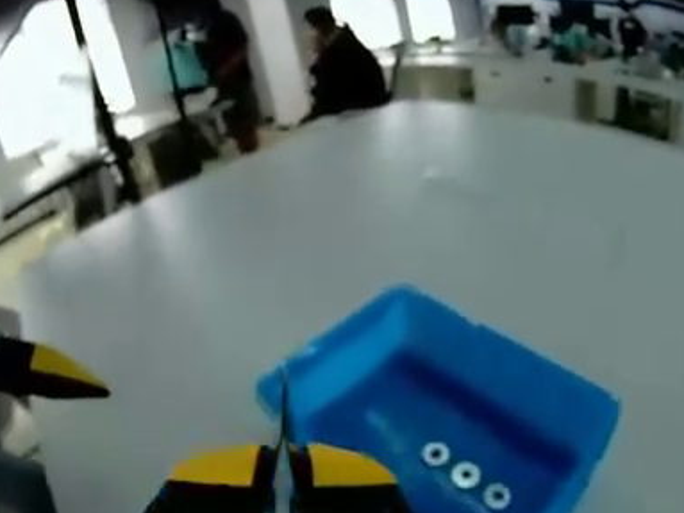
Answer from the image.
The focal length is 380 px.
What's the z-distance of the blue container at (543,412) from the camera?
186 millimetres
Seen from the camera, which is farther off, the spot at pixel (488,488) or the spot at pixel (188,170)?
The spot at pixel (188,170)
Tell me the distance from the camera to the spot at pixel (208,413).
242 millimetres
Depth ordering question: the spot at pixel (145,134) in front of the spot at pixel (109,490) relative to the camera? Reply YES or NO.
NO
